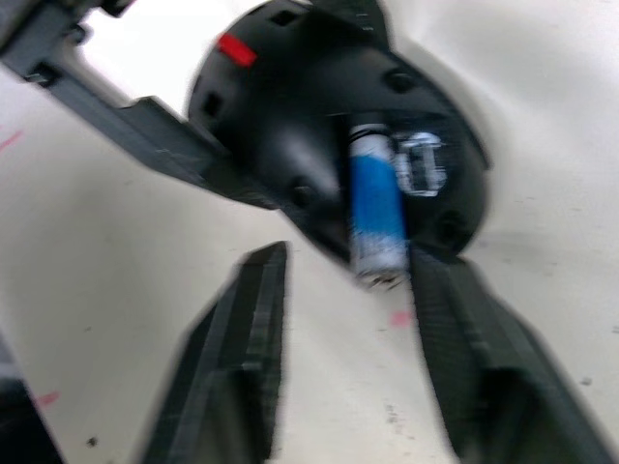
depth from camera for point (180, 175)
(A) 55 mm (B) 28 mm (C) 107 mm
C

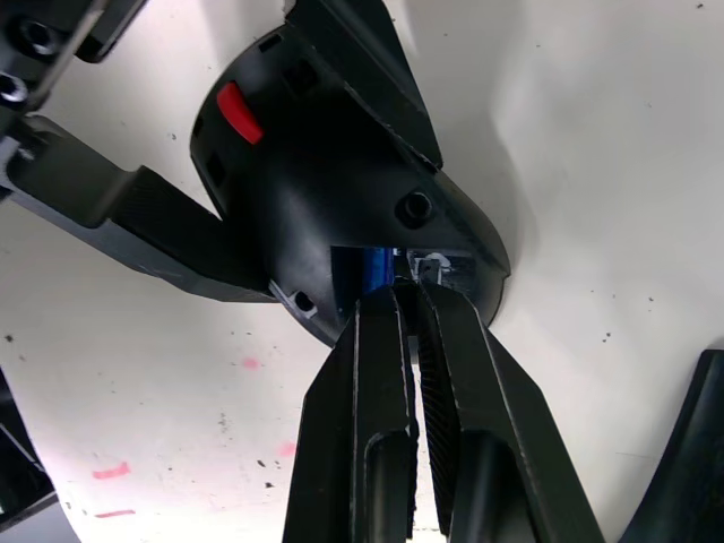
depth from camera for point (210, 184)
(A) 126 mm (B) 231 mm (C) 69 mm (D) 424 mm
A

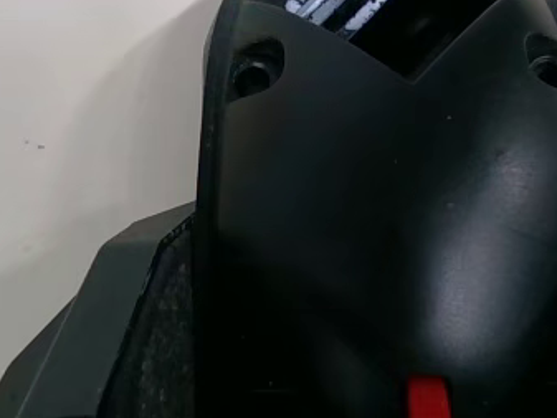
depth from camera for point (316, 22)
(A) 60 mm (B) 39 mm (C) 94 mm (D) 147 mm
C

